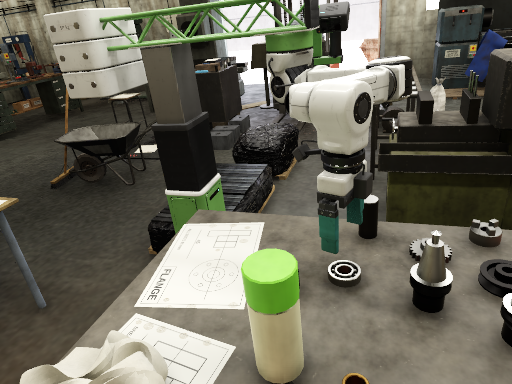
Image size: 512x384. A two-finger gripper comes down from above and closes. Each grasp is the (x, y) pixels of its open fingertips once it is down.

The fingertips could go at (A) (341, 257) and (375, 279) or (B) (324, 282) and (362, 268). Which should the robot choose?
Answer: B

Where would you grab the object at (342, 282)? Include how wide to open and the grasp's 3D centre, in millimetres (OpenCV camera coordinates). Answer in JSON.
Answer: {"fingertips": [[322, 274], [367, 277]], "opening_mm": 82, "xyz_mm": [167, 159, 686]}

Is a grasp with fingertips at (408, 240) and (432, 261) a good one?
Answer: No

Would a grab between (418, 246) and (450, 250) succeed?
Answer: Yes

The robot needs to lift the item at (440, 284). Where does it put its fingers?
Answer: [[417, 246], [451, 252]]

